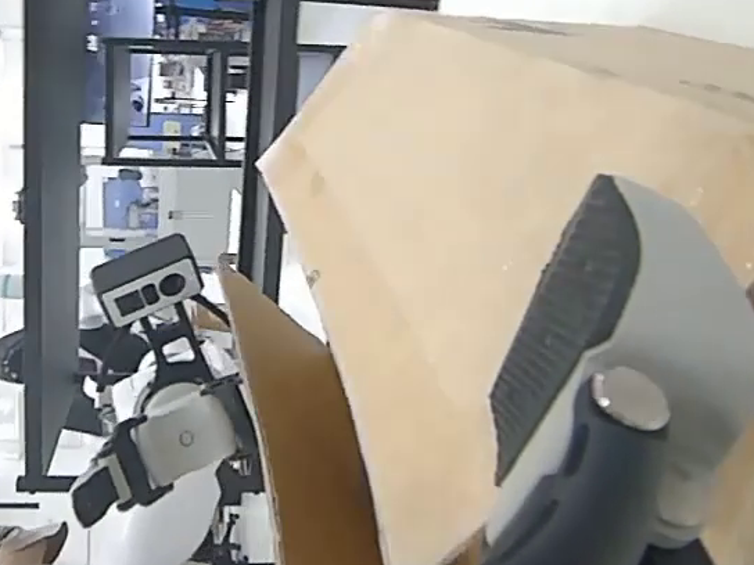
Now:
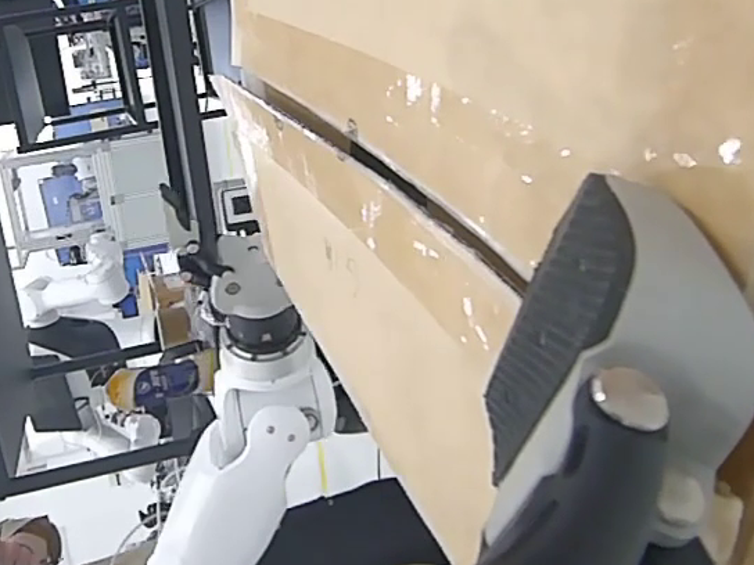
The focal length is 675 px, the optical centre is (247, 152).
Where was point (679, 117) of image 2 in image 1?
hidden
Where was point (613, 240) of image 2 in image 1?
on the gripper
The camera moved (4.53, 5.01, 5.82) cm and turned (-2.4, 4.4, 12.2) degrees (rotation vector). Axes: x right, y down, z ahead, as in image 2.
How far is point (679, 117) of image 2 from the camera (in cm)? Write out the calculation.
Same point in image 1: hidden, so can't triangulate
Depth ≈ 8.5 cm
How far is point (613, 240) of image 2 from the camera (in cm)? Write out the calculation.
Same point in image 1: it moves with the camera, so can't triangulate
Depth ≈ 8.3 cm
